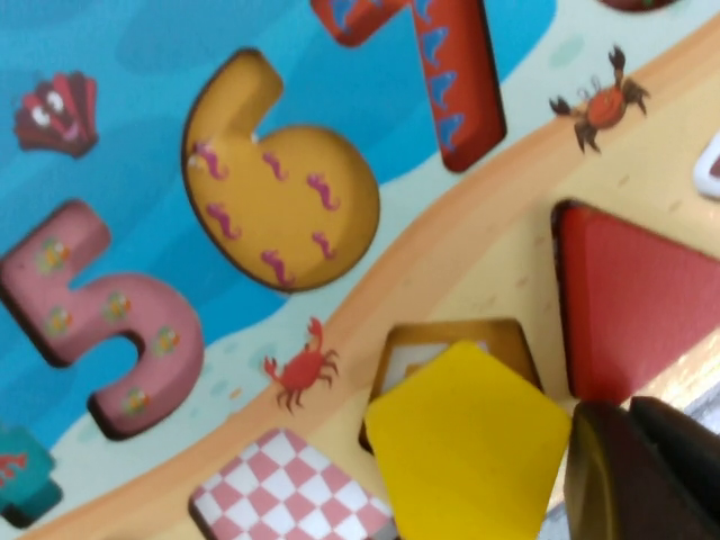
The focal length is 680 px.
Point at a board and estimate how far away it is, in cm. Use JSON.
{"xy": [136, 68], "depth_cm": 10.9}
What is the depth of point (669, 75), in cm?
11.4
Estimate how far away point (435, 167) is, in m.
0.115
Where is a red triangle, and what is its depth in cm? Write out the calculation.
Location: (636, 305)
Opposite edges: (637, 226), (637, 389)
Size in pixels = 389 - 226 = 163 px
Physical size ~ 2.8 cm
Depth = focal length * physical size / size in pixels = 680 * 2.8 / 163 = 11.7 cm
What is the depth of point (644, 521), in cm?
7.7
